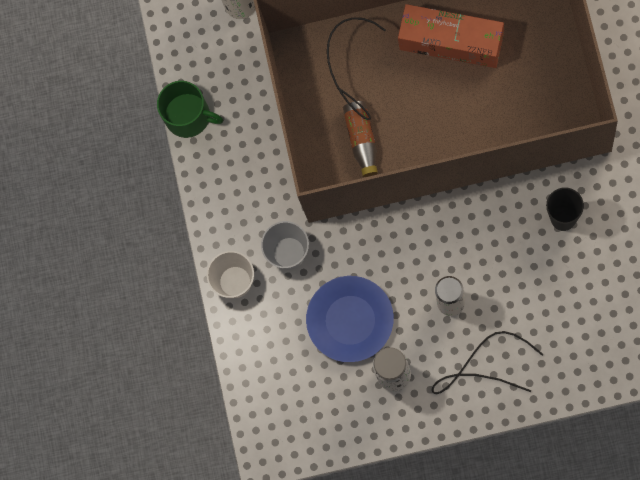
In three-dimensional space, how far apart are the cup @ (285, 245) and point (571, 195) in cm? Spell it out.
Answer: fifty-six centimetres
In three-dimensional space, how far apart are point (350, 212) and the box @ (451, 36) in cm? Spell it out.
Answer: thirty-nine centimetres
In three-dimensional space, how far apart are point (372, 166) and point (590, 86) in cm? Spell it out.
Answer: forty-five centimetres
